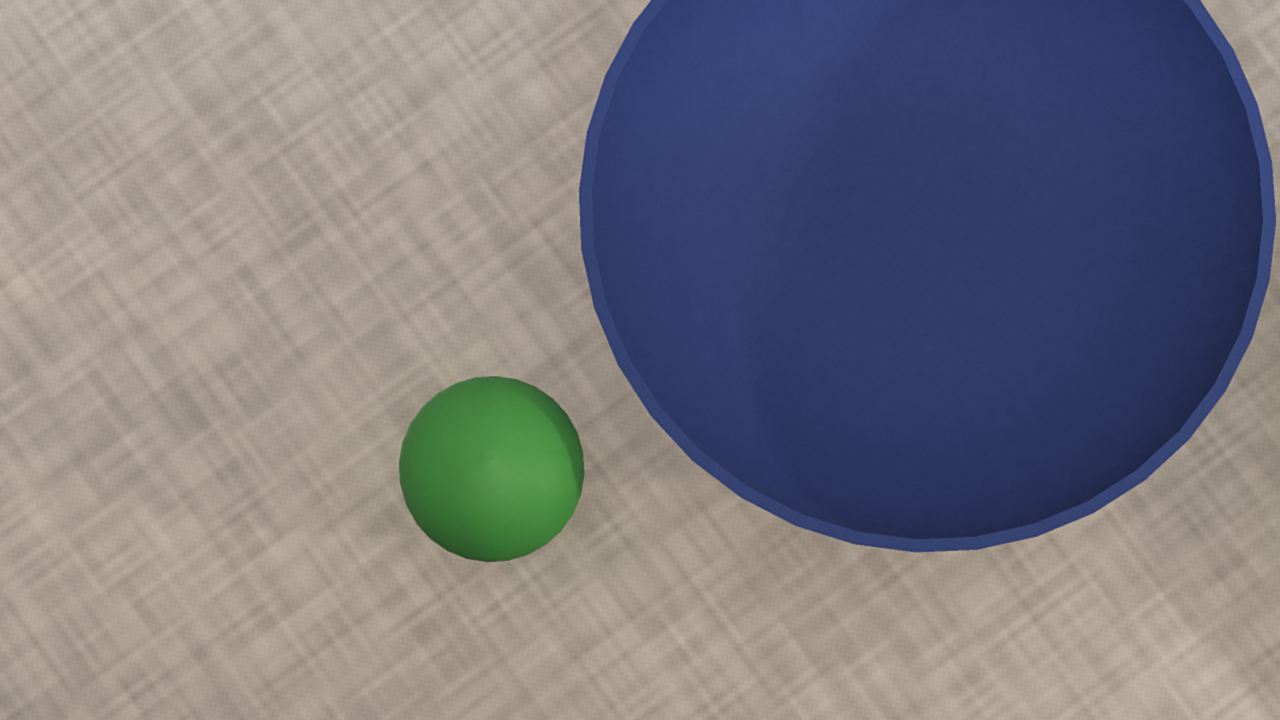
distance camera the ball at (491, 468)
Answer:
105 centimeters
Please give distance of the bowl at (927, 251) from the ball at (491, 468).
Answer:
12 centimeters
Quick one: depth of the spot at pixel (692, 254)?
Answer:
109 centimeters
